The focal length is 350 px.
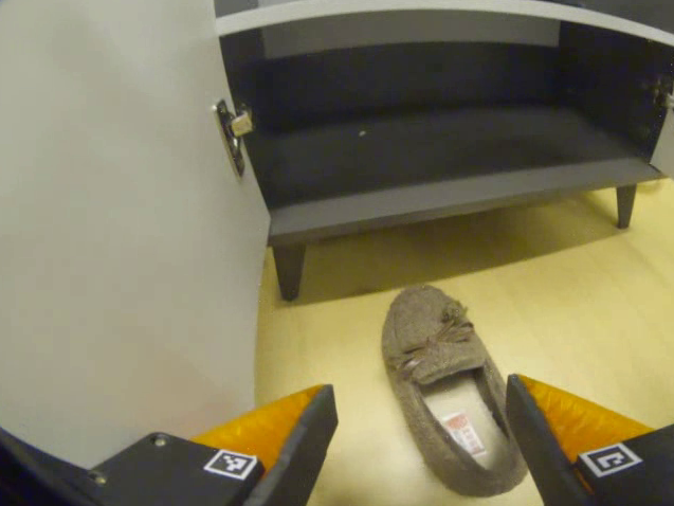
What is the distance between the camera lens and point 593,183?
227 millimetres

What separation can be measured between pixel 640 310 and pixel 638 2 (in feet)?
1.49

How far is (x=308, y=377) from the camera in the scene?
0.916 ft

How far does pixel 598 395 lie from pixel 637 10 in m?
0.53

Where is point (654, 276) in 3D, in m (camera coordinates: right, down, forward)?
(0.342, 0.043, 0.249)

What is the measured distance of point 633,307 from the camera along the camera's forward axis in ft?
0.78

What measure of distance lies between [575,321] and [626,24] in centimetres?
29.1

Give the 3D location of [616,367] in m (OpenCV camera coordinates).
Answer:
(0.232, 0.126, 0.204)

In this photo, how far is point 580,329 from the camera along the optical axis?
0.798 ft

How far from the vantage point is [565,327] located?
250 mm

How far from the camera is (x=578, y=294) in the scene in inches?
10.59

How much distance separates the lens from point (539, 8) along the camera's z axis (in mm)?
115

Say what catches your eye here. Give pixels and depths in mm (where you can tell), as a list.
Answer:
- cabinet (461, 195)
- shoe (451, 385)
- floor (631, 311): 235 mm

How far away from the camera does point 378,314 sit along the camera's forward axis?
313 millimetres
